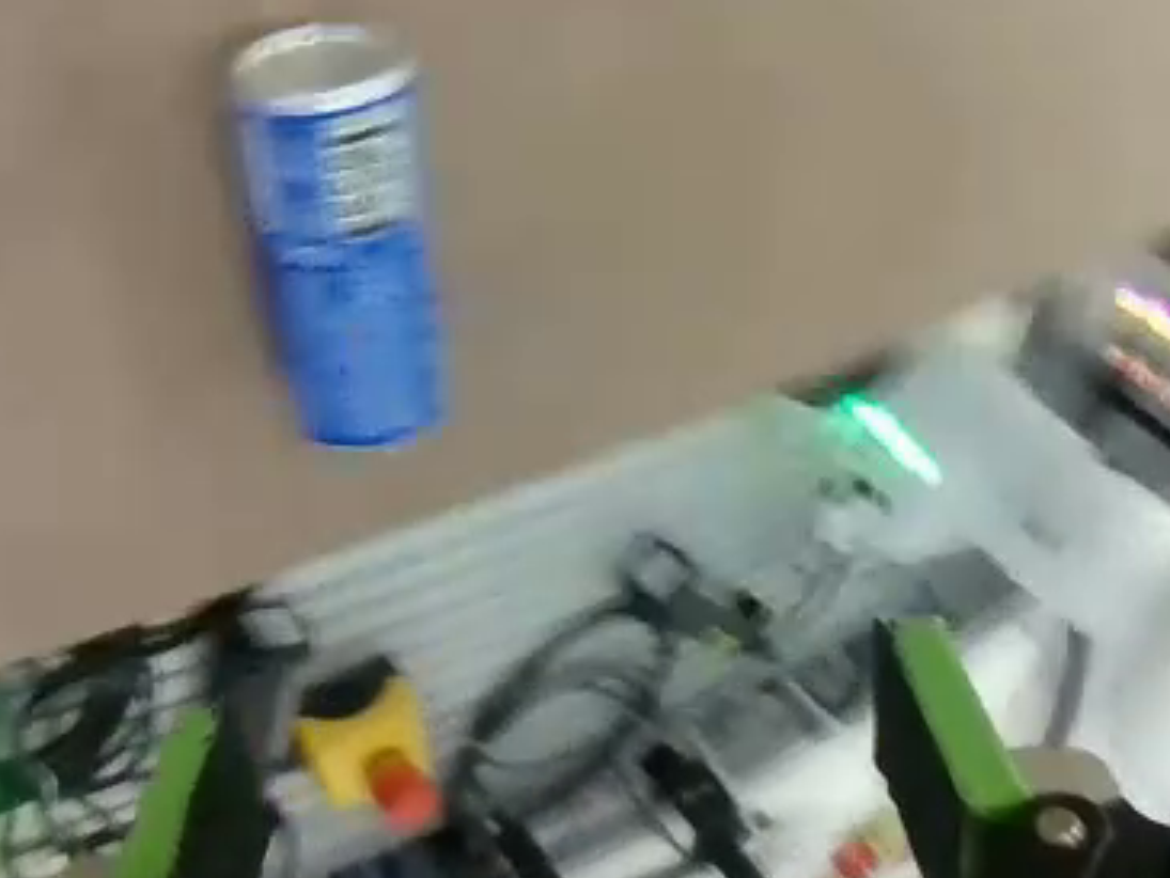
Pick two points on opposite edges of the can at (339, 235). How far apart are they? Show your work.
Physical span: about 5.1 cm
Endpoints: (255, 246), (427, 224)
Span in the image = sqrt((427 - 255)^2 + (246 - 224)^2) = 173 px
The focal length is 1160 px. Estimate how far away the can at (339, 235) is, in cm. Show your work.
Distance from the camera = focal length * physical span / span in the image = 1160 * 5.1 / 173 = 34.2 cm
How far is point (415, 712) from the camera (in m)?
0.68
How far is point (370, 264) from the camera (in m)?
0.34
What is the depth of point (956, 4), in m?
0.45
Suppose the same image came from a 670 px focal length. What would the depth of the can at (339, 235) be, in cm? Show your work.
Distance from the camera = focal length * physical span / span in the image = 670 * 5.1 / 173 = 19.8 cm
